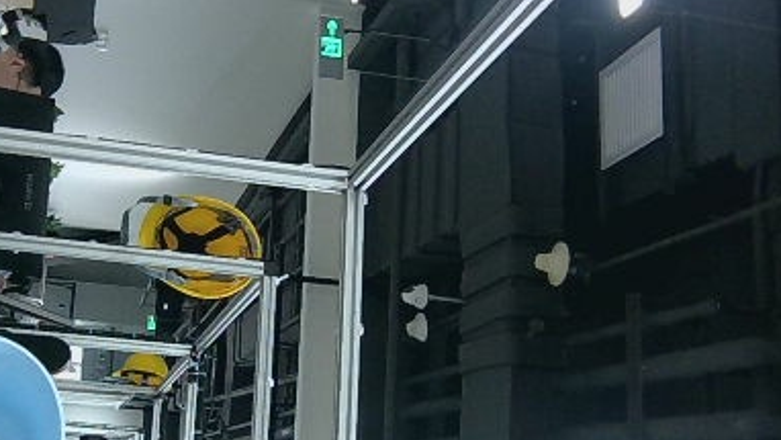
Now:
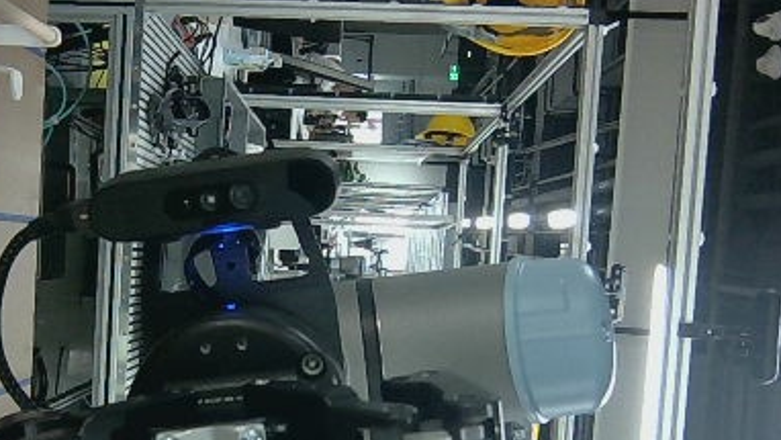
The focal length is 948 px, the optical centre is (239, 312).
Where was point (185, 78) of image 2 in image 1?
out of view
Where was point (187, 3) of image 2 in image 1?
out of view
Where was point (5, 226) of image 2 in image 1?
out of view
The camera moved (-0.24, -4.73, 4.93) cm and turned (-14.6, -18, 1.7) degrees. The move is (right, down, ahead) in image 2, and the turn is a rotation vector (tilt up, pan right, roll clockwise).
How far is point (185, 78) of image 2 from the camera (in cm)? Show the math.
Same point in image 1: out of view, so can't triangulate
Depth by eye ≈ 252.2 cm
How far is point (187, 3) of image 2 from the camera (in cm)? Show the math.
Same point in image 1: out of view, so can't triangulate
Depth by eye ≈ 209.3 cm
